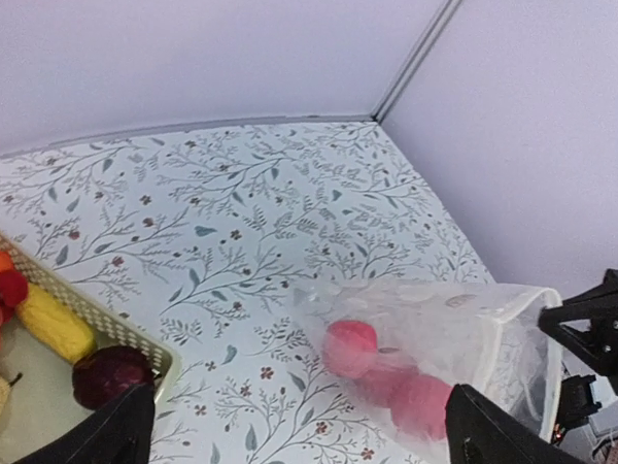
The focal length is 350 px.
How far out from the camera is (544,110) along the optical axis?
1.881 feet

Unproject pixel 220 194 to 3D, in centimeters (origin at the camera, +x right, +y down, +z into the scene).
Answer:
(-13.6, -5.8, 53.0)

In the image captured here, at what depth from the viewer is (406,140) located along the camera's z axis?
87.5 centimetres

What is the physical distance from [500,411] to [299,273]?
435 millimetres

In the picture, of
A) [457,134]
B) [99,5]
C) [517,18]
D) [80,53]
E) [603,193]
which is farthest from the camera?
[457,134]

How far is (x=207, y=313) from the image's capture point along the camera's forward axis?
413mm

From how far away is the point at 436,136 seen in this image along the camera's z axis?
802 millimetres

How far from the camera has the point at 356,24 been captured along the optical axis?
1.995ft

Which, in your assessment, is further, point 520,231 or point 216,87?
point 520,231

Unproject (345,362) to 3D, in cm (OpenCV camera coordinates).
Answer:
(4.1, 14.5, 37.3)

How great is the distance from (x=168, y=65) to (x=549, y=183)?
0.742 m

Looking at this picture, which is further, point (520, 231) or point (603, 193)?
point (520, 231)

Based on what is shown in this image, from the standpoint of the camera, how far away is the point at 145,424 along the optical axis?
87mm

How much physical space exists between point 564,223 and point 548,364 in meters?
0.505

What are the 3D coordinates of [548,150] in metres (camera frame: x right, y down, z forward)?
(0.487, -0.165, 0.587)

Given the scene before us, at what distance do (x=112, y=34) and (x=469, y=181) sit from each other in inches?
30.09

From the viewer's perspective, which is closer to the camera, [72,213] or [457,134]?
[72,213]

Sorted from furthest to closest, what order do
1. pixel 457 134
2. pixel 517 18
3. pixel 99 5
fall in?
pixel 457 134 → pixel 517 18 → pixel 99 5

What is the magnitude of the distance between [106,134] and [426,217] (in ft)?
2.087

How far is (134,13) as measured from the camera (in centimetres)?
38.0

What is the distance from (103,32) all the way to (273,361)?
49.8 cm

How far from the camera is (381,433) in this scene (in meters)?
0.405

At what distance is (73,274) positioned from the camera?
364mm
